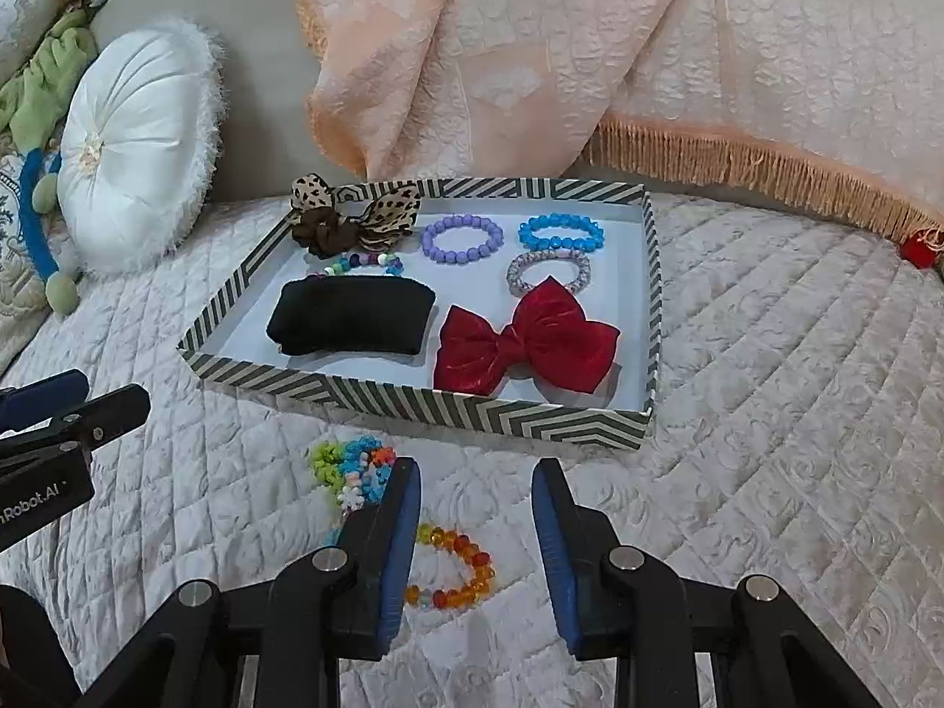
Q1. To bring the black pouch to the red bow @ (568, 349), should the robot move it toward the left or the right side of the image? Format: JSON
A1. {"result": "right"}

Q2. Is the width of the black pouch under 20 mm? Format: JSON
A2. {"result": false}

